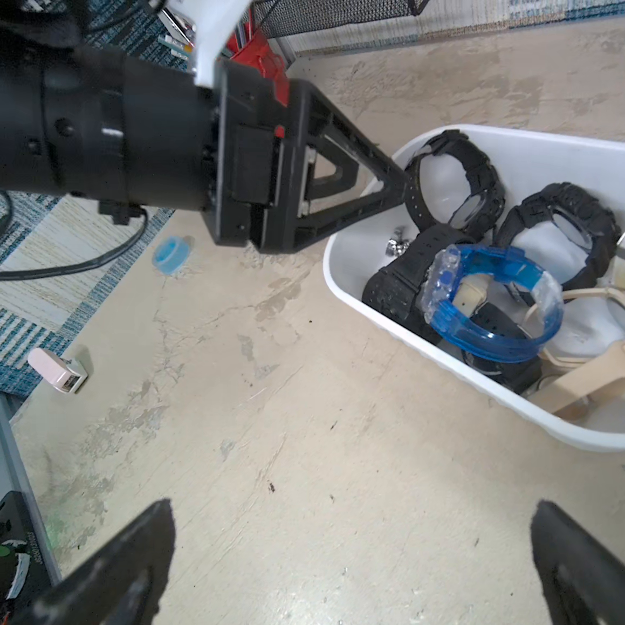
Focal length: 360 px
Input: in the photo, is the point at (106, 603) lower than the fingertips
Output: Yes.
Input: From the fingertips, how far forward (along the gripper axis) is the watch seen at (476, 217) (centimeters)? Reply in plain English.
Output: It's 22.0 centimeters.
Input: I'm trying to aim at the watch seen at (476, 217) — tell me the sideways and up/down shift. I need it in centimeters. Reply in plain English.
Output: Jog 9.2 centimeters to the right and 3.0 centimeters up.
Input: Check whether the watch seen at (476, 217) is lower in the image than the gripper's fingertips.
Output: No.
